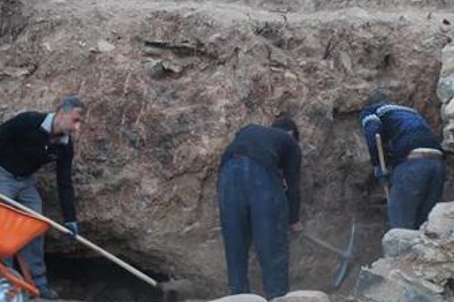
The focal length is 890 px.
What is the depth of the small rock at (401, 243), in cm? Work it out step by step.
Endpoints: (381, 240), (420, 240)
Real size ≈ 24.4 cm
Size in the image = 420 − 381 = 39 px
Distance = focal length × real size / size in the image = 890 × 24.4 / 39 = 556.8 cm
